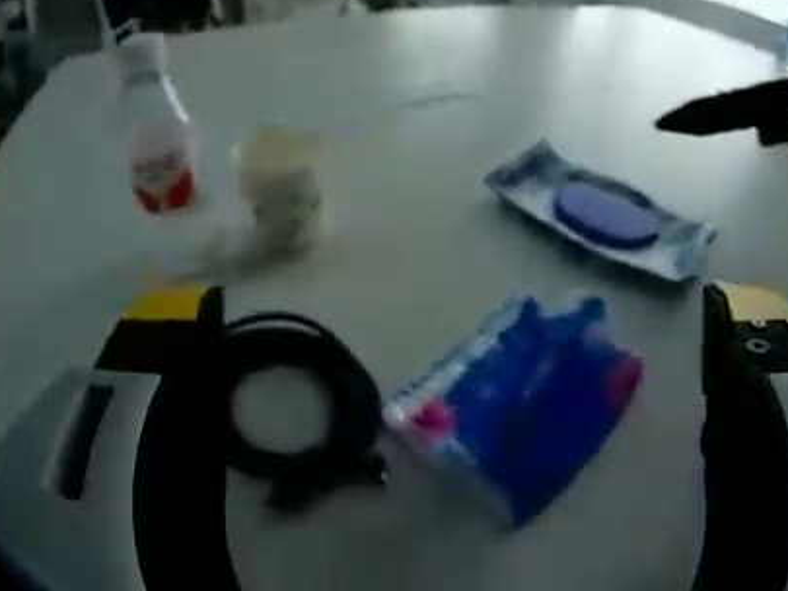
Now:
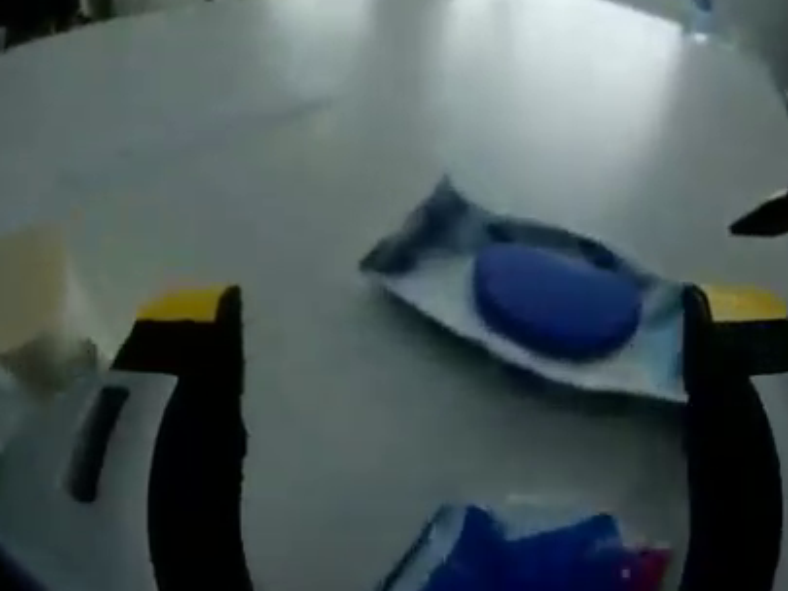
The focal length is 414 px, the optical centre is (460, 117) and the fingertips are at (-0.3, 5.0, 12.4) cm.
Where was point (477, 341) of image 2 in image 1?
[551, 225]
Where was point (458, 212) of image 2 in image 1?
[550, 161]
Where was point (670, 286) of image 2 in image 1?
[683, 223]
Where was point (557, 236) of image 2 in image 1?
[615, 185]
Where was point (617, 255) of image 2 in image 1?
[654, 203]
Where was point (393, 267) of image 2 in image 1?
[505, 182]
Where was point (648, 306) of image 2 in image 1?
[666, 232]
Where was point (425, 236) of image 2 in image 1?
[527, 170]
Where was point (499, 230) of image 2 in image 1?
[574, 175]
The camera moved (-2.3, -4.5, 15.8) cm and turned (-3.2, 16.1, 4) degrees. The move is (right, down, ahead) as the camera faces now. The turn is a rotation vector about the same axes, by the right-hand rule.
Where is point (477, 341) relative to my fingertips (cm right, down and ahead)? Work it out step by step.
Same point in image 1: (551, 225)
Lens distortion: too large to triangulate
Estimated depth ≈ 18.9 cm
Right of the camera ≈ 0.9 cm
Down from the camera ≈ 11.5 cm
Offset = (right, down, depth) - fingertips = (0.9, 11.5, 18.9) - (-0.3, 5.0, 12.4) = (1.2, 6.5, 6.5) cm
Between the fingers? no
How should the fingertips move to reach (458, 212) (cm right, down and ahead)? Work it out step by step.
Same point in image 1: (550, 161)
Lens distortion: small
Without the rotation = (550, 161) rotated by (3.2, -16.1, -4) degrees = (434, 135)
Parallax in y = 135 - 212 = -77 px
Pixels from centre = 135 - 117 = 18 px
Depth = (focal length × move down - pixels from centre × move ahead) / parallax = (414 × (-4.5) - 18 × 15.8) / (-77) = (-1863 - 284.4) / (-77) = -2147.4 / (-77) = 27.9 cm
Right of the camera ≈ -0.1 cm
Down from the camera ≈ 6.6 cm
Offset = (right, down, depth) - fingertips = (-0.1, 6.6, 27.9) - (-0.3, 5.0, 12.4) = (0.2, 1.6, 15.5) cm
Between the fingers? no
